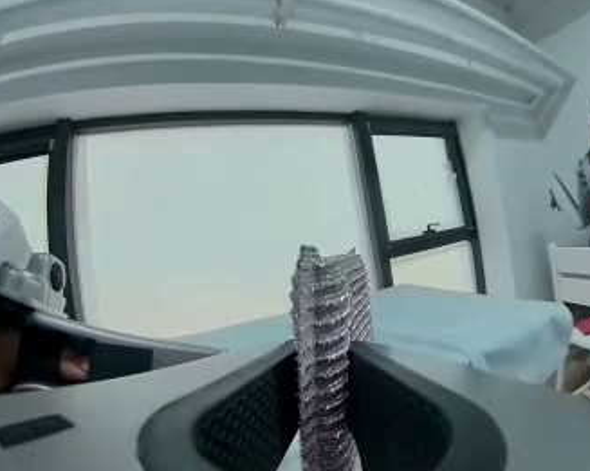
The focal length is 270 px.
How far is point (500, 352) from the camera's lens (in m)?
0.503

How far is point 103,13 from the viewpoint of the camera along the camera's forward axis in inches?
30.30

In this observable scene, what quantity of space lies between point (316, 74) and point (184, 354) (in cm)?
142.1

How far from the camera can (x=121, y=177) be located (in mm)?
1300

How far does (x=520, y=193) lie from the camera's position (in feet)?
5.280

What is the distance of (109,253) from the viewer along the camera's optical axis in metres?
1.270

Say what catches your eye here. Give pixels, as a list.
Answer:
- silvery mesh scrubber (331,282)

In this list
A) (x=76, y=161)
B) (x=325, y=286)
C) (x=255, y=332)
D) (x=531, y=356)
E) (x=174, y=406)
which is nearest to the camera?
(x=174, y=406)

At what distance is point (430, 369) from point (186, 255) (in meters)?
1.424

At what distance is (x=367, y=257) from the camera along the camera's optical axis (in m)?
1.599

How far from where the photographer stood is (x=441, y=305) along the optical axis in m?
0.840

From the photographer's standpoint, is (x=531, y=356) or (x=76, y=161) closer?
(x=531, y=356)

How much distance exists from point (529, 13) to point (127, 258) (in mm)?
3680

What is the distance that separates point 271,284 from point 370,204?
727 mm

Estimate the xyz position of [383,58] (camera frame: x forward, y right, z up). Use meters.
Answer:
(1.346, 0.505, 1.033)

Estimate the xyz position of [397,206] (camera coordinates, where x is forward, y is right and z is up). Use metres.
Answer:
(1.673, 0.662, 0.181)

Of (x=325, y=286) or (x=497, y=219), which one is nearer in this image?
(x=325, y=286)

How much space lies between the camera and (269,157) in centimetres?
150.4
